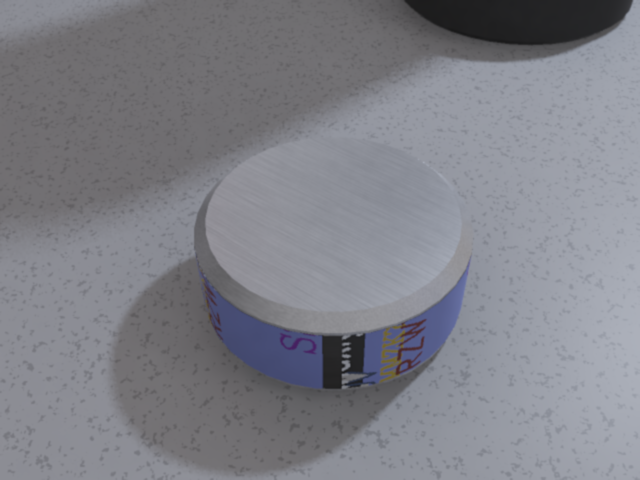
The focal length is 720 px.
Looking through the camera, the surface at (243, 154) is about 0.29 meters away.
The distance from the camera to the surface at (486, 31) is 0.35 meters.
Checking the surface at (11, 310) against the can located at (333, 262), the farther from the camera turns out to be the surface at (11, 310).
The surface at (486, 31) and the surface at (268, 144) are 0.13 meters apart.
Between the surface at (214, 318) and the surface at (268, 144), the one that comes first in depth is the surface at (214, 318).
